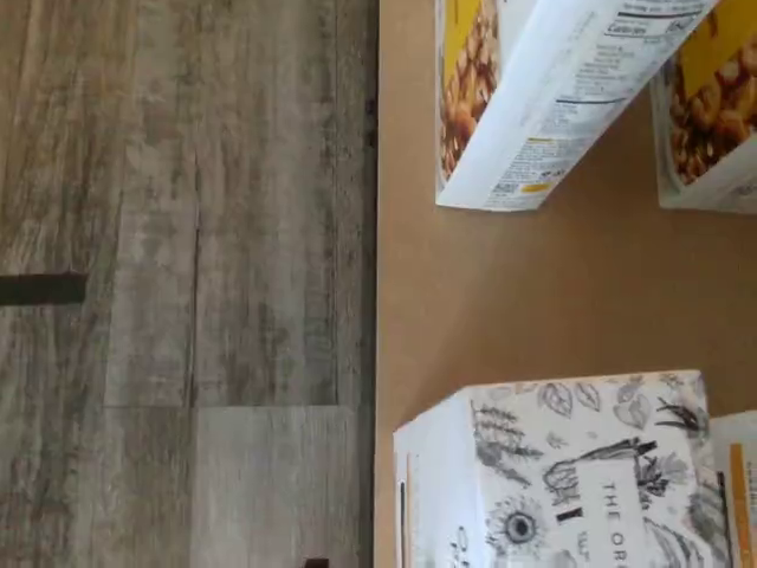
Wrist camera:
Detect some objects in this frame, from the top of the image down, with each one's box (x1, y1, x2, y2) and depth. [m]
- white orange box: [435, 0, 714, 211]; 0.270 m
- white orange box: [652, 0, 757, 213]; 0.359 m
- white patterned box: [394, 370, 729, 568]; 0.178 m

